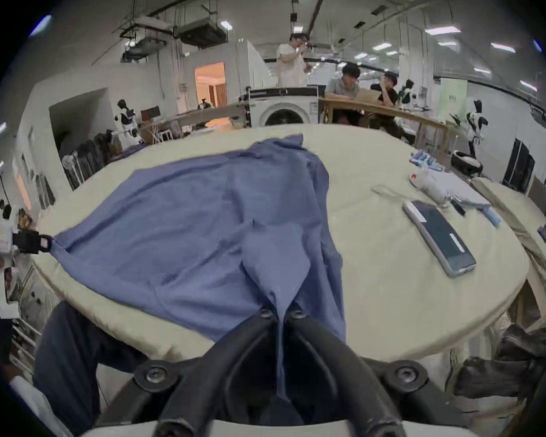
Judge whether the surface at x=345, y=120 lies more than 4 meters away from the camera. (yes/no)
No
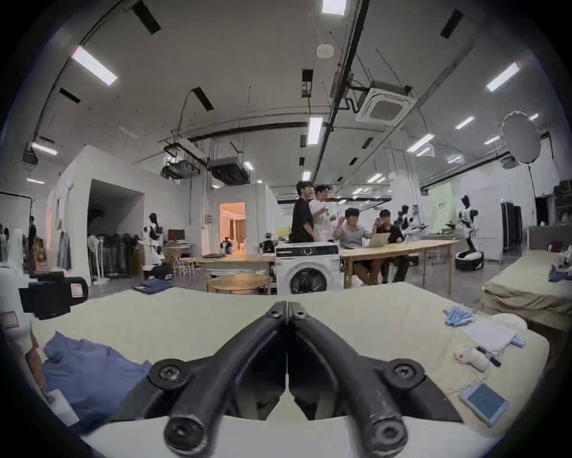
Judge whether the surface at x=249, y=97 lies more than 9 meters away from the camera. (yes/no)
No
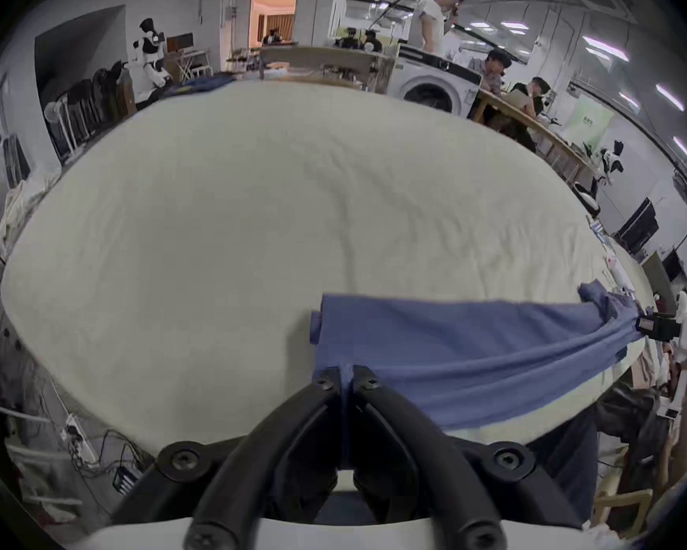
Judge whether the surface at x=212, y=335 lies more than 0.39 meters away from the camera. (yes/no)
No
